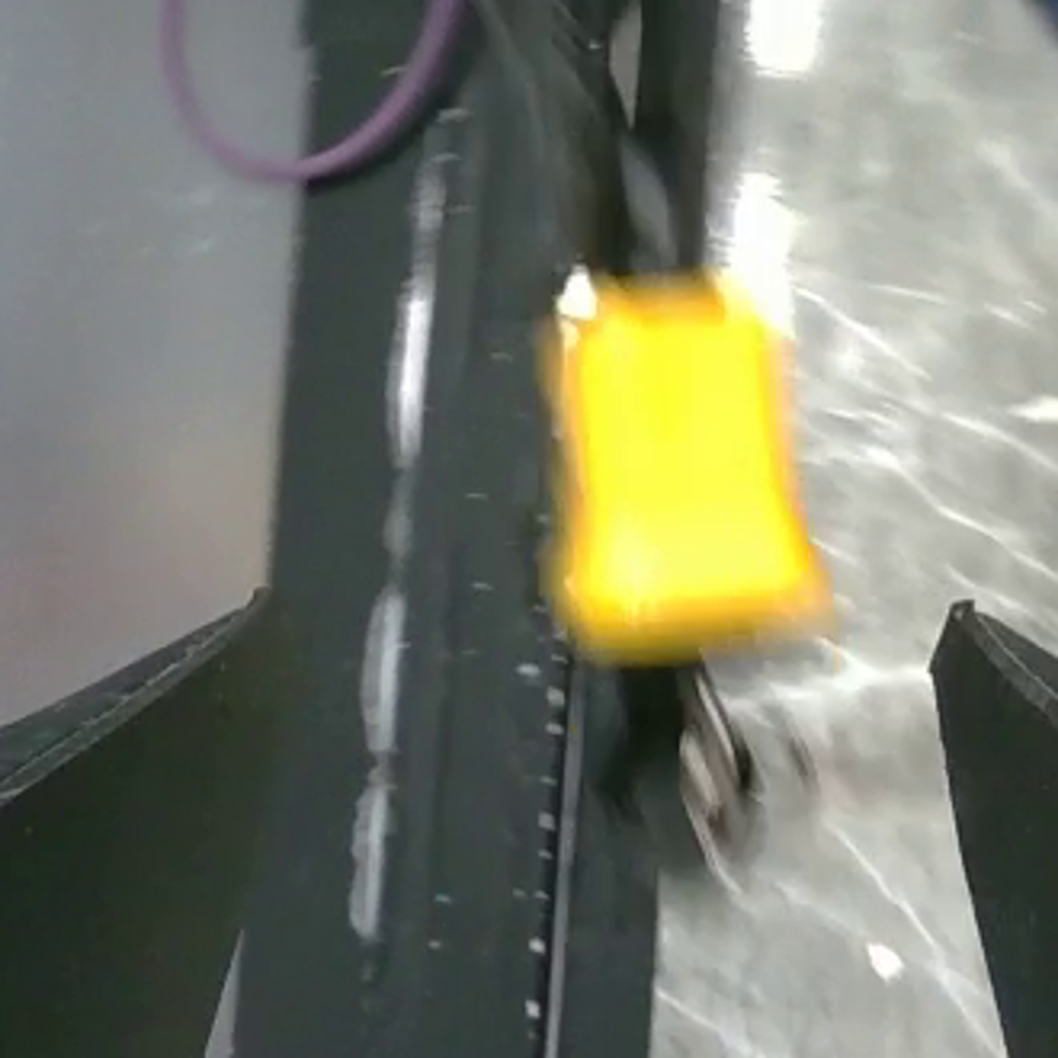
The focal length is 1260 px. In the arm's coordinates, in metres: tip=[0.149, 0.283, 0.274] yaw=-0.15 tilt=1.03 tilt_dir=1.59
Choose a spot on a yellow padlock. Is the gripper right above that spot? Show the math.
Yellow padlock: pixel (681, 559)
Going straight down, the gripper lands at: (871, 645)
Offset right in the image ≈ 0.015 m, after correcting for the viewing angle (in raw pixels, the point is left of the landing spot)
Offset up in the image ≈ 0.008 m
Image right, in the arm's axes = (cos(yaw), sin(yaw)) = (cos(-0.15), sin(-0.15)) = (0.989, -0.149)
Image up, in the arm's axes = (-sin(yaw), cos(yaw)) = (0.149, 0.989)
Move = offset right × image right + offset up × image up = 0.015 × (0.989, -0.149) + 0.008 × (0.149, 0.989) = (0.016, 0.006) m
Target = tip + move = (0.149, 0.283) + (0.016, 0.006) = (0.165, 0.289) m
Distance to move = √(0.016² + 0.006²) = 0.017 m
Lined up (within 0.02 m)? 0.017 < 0.02, so yes
